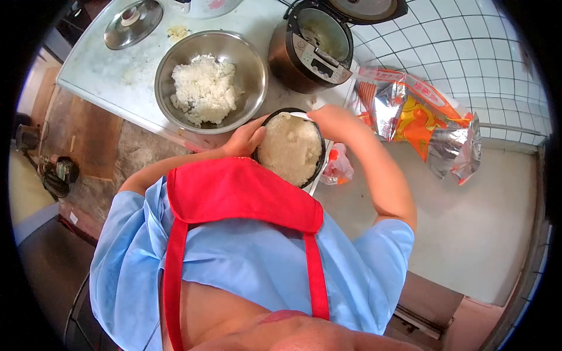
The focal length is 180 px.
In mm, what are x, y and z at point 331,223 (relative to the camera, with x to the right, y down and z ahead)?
(70, 64, 246)

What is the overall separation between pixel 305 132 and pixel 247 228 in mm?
322

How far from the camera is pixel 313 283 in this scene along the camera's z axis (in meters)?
0.17

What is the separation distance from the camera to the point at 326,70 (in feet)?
1.22

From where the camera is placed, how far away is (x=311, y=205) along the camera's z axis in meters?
0.26

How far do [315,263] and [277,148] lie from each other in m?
0.29

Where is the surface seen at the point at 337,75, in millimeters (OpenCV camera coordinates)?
(140, -264, 390)

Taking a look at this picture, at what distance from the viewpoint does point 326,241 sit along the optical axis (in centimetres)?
22.0

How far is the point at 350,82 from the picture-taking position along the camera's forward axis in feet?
2.12

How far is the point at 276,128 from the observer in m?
0.41

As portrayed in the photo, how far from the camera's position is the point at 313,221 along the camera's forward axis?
23.0 centimetres

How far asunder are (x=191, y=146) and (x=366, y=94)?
0.68 meters

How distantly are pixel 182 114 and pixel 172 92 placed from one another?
68 millimetres

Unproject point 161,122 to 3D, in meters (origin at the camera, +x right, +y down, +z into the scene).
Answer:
(-0.331, -0.155, 0.389)

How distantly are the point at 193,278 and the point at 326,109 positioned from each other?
31.6cm

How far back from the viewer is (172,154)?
1.08 metres

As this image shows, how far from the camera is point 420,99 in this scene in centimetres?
43.1
